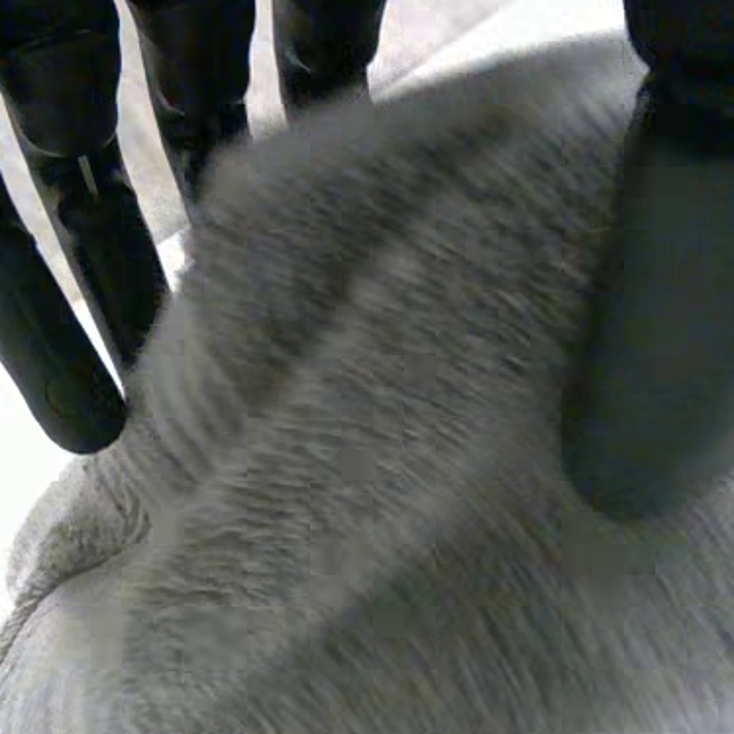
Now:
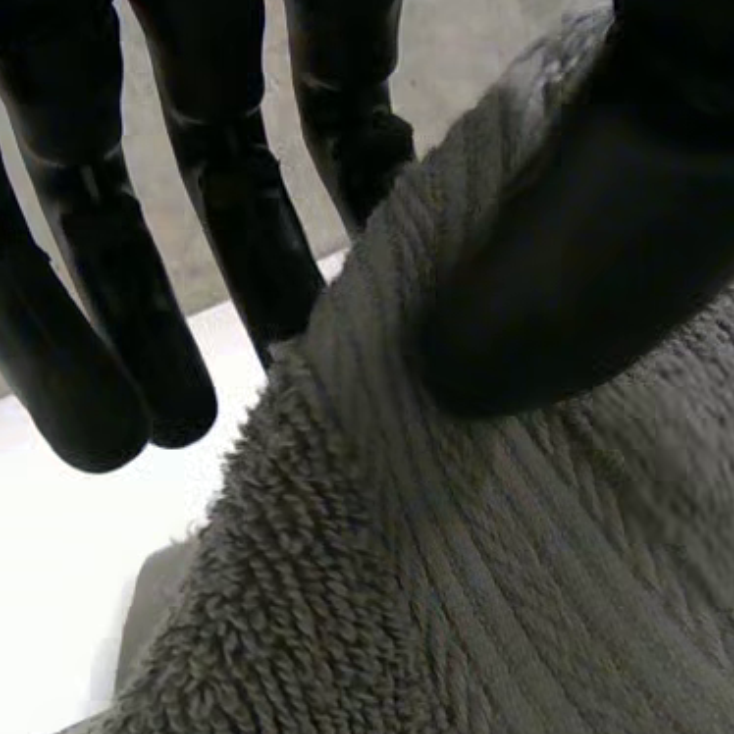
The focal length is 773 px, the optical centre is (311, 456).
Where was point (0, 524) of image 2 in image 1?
out of view
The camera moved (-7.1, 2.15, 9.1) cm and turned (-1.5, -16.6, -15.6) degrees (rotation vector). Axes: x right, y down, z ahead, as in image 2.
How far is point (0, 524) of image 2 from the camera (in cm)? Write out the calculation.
Same point in image 1: out of view, so can't triangulate
Depth by eye ~ 35.1 cm
